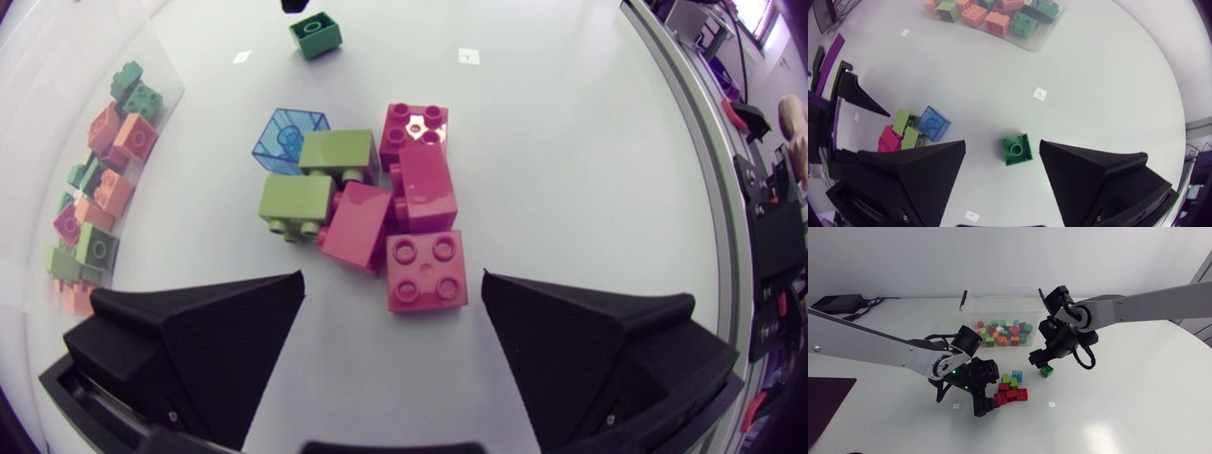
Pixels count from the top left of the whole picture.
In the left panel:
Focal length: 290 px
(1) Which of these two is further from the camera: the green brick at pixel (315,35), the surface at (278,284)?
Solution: the green brick at pixel (315,35)
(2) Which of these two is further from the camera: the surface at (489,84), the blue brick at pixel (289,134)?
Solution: the surface at (489,84)
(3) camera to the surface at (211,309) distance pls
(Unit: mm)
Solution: 51 millimeters
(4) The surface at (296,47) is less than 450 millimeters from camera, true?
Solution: yes
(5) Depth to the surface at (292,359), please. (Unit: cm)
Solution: 11.8 centimeters
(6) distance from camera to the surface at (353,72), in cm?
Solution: 18.3 centimeters
